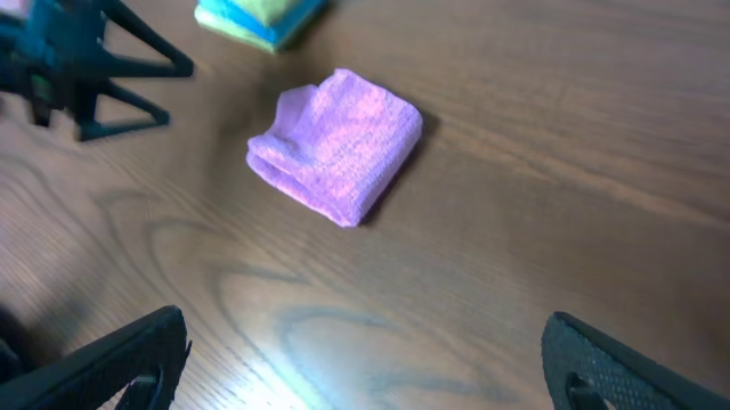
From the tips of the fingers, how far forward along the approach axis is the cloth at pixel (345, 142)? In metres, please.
0.281 m
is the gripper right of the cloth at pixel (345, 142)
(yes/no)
Yes
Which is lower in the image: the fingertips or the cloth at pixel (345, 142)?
The fingertips
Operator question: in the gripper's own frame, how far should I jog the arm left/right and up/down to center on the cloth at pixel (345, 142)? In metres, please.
Left 0.018 m, then down 0.025 m
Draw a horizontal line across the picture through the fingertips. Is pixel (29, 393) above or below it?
Below
